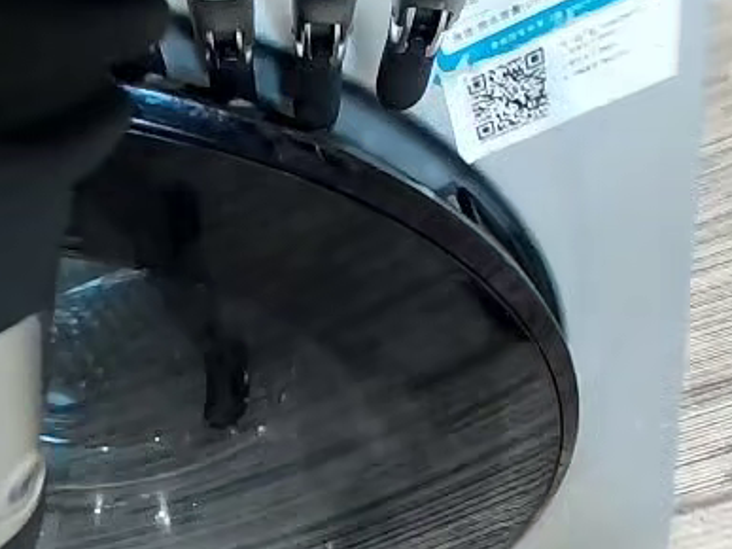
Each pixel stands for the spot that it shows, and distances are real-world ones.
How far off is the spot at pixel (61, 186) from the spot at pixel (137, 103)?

7.6 cm

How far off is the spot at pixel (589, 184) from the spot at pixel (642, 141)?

2.0 cm

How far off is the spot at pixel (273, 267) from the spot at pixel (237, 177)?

3.4 cm

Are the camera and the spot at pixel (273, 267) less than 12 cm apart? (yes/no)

No

